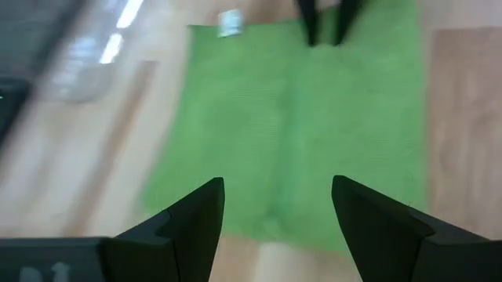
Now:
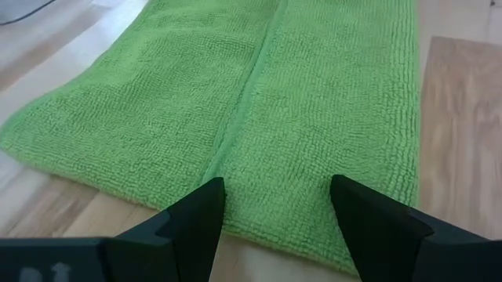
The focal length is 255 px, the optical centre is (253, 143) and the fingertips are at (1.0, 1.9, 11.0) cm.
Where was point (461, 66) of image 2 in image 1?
[462, 61]
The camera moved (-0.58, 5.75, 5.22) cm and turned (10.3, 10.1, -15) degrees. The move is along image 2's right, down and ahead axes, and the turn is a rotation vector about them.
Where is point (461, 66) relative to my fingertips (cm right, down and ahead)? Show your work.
In image 1: (462, 61)
Lens distortion: small
Corrected for the turn = (462, 61) rotated by (-10.3, -10.1, 15) degrees = (399, 159)
Disparity in y = 159 - 66 = 93 px
Pixels from centre = 159 - 143 = 16 px
Depth = (focal length * move down - pixels from centre * move ahead) / disparity = (255 * 5.75 - 16 * 5.22) / 93 = (1466.25 - 83.52) / 93 = 1382.73 / 93 = 14.9 cm
Right of the camera ≈ 12.4 cm
Down from the camera ≈ -4.5 cm
Offset = (right, down, depth) - fingertips = (12.4, -4.5, 14.9) - (1.0, 1.9, 11.0) = (11.4, -6.4, 3.9) cm
Between the fingers? no
